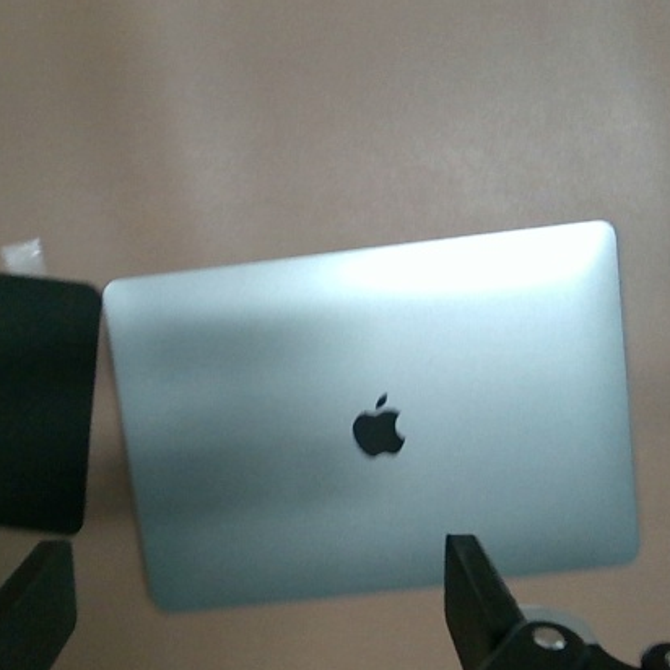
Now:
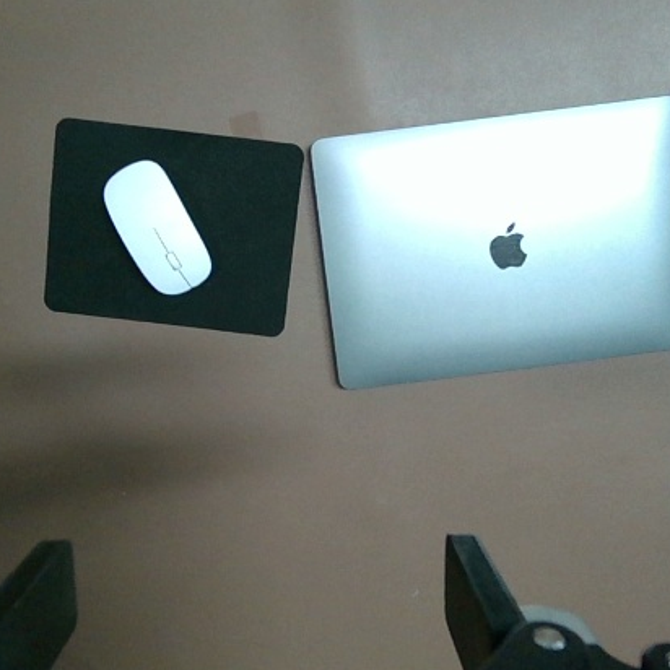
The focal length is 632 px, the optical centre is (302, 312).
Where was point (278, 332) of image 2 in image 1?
[76, 528]
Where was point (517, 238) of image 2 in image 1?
[391, 416]
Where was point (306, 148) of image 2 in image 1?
[103, 290]
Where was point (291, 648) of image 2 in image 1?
out of view
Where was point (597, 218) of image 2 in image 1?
[505, 387]
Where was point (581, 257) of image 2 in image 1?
[483, 440]
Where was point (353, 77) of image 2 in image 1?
[166, 194]
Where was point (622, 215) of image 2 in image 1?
[539, 383]
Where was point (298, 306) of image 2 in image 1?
[98, 497]
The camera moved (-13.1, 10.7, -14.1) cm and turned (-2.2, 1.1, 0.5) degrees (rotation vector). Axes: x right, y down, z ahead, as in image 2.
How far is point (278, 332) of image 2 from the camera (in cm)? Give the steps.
Match in image 1: (76, 528)
Lens distortion: small
Without the rotation = (76, 528) rotated by (2.2, -1.1, -0.5) degrees = (67, 505)
Disparity in x = 67 − 278 = -211 px
Pixels from centre = 67 − 302 = -235 px
Depth = (focal length × move right − pixels from centre × move ahead) ÷ disparity = (632 × (-13.1) − (-235) × (-14.1)) ÷ (-211) = (-8279.2 − 3313.5) ÷ (-211) = -11592.7 ÷ (-211) = 54.9 cm
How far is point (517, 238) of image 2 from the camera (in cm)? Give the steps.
Match in image 1: (391, 416)
Lens distortion: small
Without the rotation = (391, 416) rotated by (2.2, -1.1, -0.5) degrees = (379, 390)
Disparity in y = 390 − 238 = 152 px
Pixels from centre = 390 − 312 = 78 px
Depth = (focal length × move down − pixels from centre × move ahead) ÷ disparity = (632 × 10.7 − 78 × (-14.1)) ÷ 152 = (6762.4 − (-1099.8)) ÷ 152 = 7862.2 ÷ 152 = 51.7 cm
